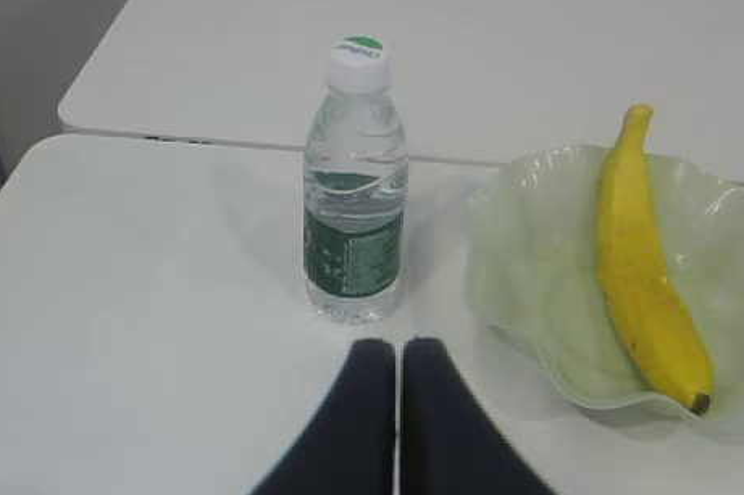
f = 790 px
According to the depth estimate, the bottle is forty-two centimetres from the camera.
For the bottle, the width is six centimetres.
